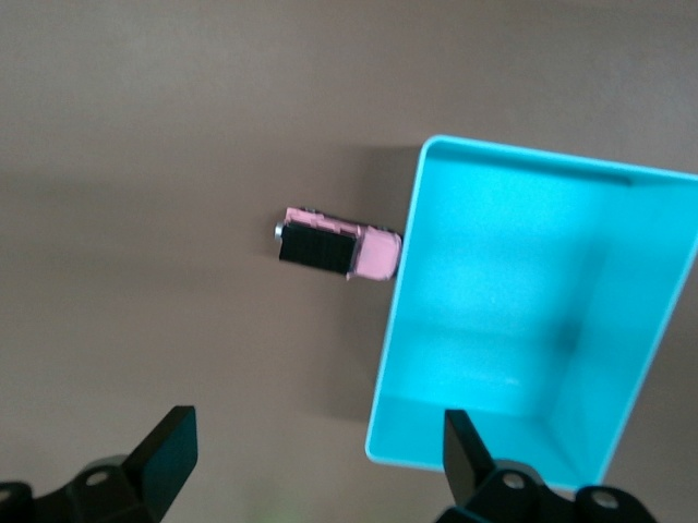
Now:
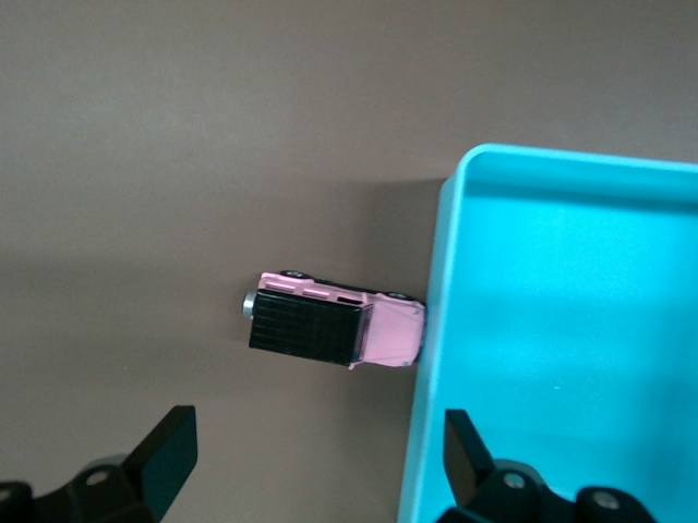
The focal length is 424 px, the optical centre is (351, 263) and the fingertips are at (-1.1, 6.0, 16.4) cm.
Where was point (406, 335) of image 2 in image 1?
[386, 257]
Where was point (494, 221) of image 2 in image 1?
[451, 182]
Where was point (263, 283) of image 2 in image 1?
[289, 217]
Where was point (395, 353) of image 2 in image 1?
[379, 269]
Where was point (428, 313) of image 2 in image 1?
[402, 242]
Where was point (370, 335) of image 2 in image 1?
[361, 256]
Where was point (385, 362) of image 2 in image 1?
[371, 275]
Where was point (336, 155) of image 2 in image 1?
[342, 124]
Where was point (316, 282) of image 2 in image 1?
[325, 216]
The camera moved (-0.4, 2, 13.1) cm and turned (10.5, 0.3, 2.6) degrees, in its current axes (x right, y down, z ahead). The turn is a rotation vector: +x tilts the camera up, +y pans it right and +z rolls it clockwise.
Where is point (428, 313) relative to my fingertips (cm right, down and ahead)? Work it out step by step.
Same point in image 1: (402, 242)
Lens distortion: small
Corrected for the turn = (402, 242) rotated by (-10.5, -0.3, -2.6) degrees = (401, 318)
Disparity in x = 401 - 428 = -27 px
Pixels from centre = 401 - 351 = 50 px
Depth = (focal length · move right - pixels from centre · move ahead) / disparity = (424 · (-0.4) - 50 · 13.1) / (-27) = (-169.6 - 655) / (-27) = -824.6 / (-27) = 30.5 cm
Right of the camera = (x - centre x) · depth / focal length = (428 - 351) · 30.5 / 424 = 5.5 cm
Down from the camera = (y - centre y) · depth / focal length = (313 - 263) · 30.5 / 424 = 3.6 cm
From the fingertips = (right, down, depth) - fingertips = (5.5, 3.6, 30.5) - (-1.1, 6.0, 16.4) = (6.6, -2.4, 14.1) cm
Between the fingers? no
